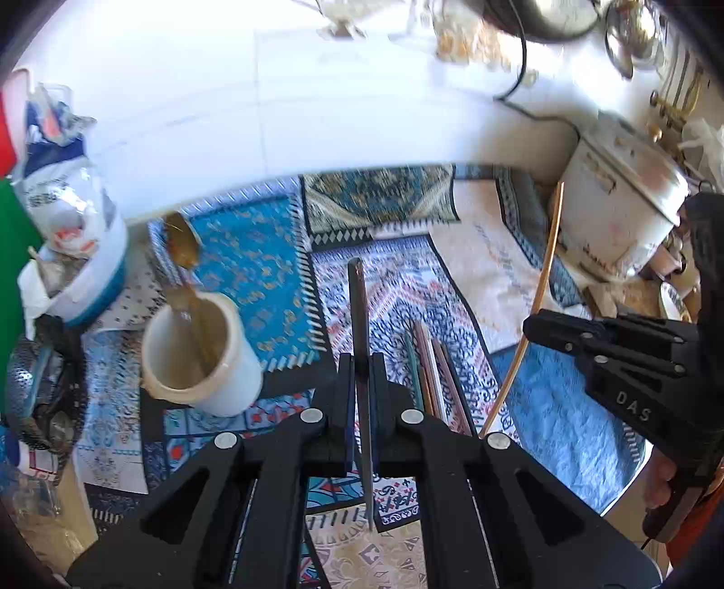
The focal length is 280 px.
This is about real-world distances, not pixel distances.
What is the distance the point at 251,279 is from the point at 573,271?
0.518 m

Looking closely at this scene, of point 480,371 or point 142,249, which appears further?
point 142,249

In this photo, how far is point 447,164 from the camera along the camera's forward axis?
39.9 cm

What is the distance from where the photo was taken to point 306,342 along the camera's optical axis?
0.283m

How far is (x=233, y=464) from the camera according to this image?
5.6 centimetres

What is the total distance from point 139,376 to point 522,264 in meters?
0.541

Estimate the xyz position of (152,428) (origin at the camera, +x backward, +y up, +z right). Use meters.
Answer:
(-0.203, -0.144, -0.221)

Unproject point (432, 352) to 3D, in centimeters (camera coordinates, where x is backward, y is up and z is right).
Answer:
(-28.3, -6.4, 7.3)

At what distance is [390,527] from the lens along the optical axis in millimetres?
183

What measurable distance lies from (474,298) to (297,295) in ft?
0.708

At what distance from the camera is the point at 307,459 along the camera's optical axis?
64mm

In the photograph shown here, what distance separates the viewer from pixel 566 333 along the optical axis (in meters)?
0.126

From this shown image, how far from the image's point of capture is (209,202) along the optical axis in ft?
1.060

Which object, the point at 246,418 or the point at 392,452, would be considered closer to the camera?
the point at 392,452

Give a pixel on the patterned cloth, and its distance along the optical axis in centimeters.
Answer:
[254, 258], 34.0 centimeters

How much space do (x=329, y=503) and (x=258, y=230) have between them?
34.7 cm

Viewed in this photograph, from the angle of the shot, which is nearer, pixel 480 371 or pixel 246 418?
pixel 246 418

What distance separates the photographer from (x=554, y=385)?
0.272 metres
